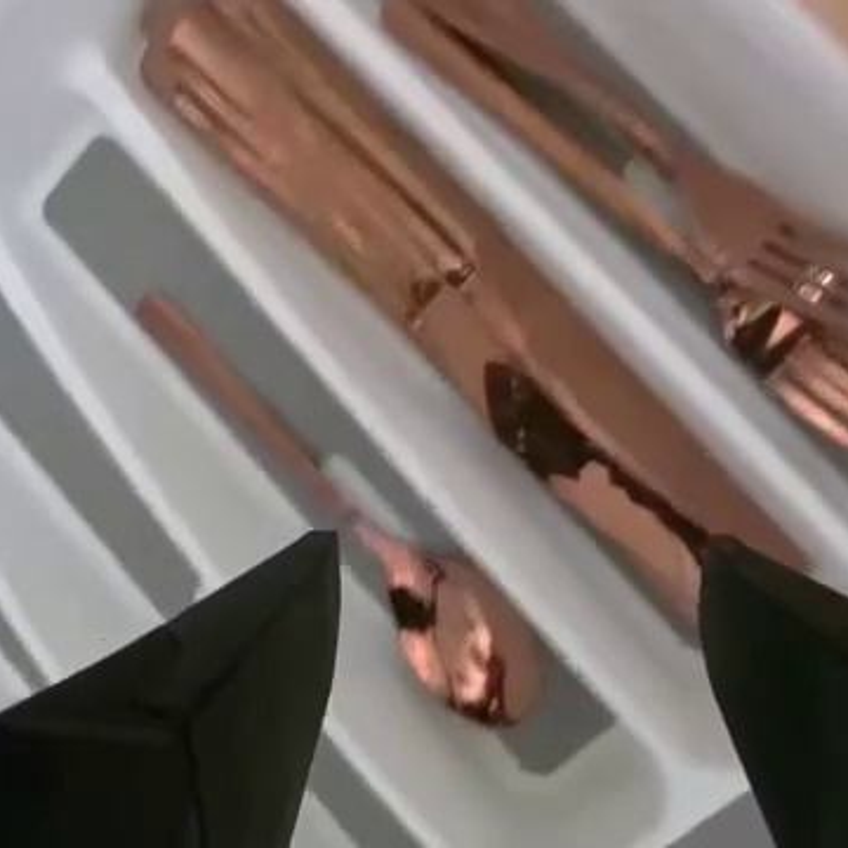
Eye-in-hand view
The camera is separated from the copper utensil seen at 752,246 by 18.3cm.
The sideways and vertical offset from the gripper's axis to the shiny copper spoon seen at 462,632 is 0.6cm left and 6.8cm down.
The horizontal offset in the image from the tool tip to the copper utensil seen at 752,246 is 6.3cm right.
Moving straight along its axis, the tool tip reaches the level of the shiny copper spoon seen at 462,632 after 7.8cm.
